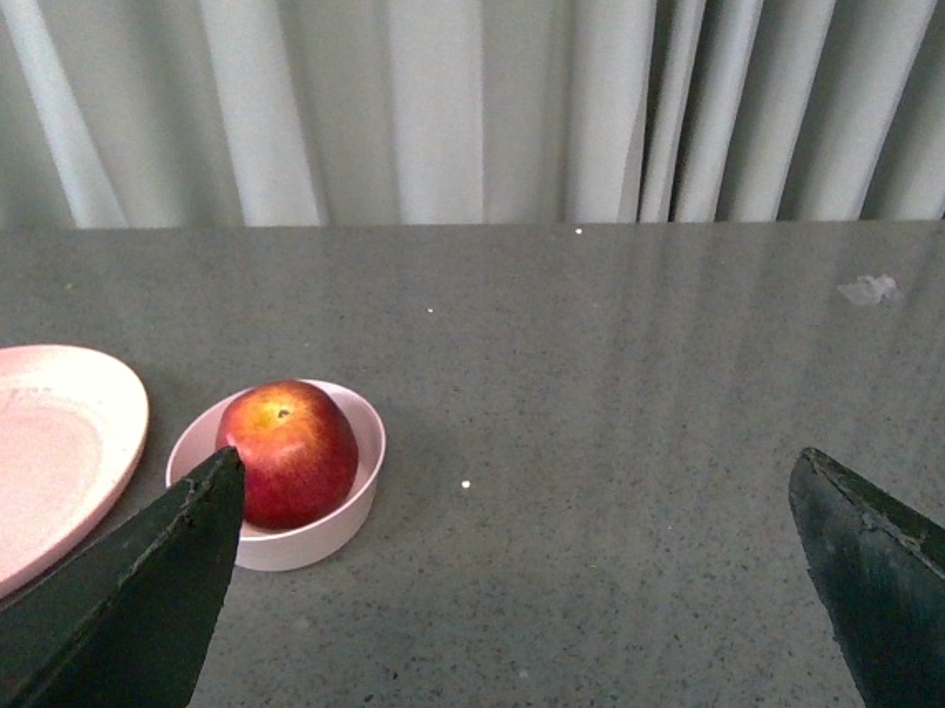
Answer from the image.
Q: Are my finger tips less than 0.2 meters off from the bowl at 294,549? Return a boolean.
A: False
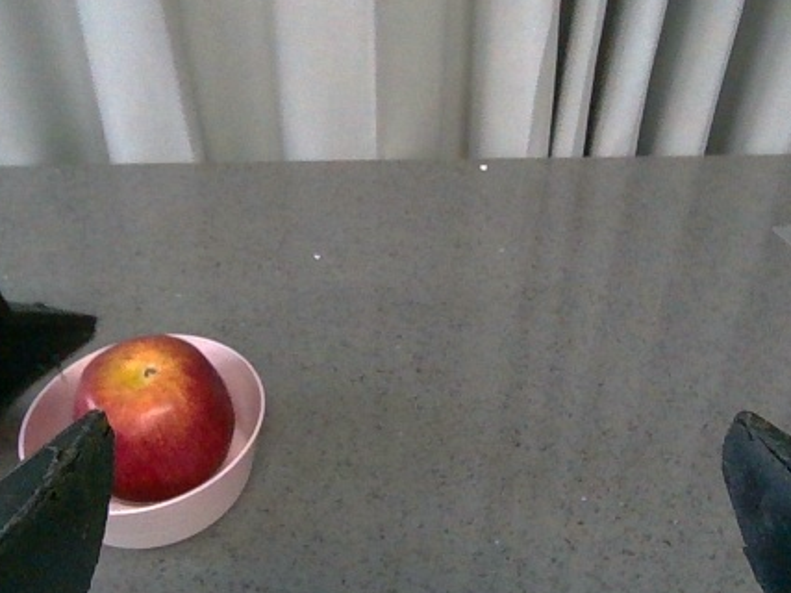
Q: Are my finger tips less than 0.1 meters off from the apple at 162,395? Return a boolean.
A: False
